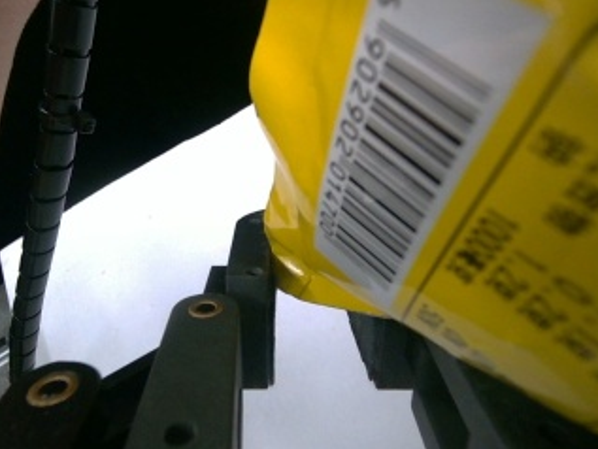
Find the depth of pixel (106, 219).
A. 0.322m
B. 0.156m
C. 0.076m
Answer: A
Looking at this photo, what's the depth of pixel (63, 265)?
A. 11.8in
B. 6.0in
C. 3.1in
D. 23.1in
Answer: A
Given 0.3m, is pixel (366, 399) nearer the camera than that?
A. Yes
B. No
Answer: A
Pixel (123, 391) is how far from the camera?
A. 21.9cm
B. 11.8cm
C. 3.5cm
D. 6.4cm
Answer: D
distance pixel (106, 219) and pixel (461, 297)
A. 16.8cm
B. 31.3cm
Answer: B
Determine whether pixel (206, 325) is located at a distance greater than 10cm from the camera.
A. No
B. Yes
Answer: A
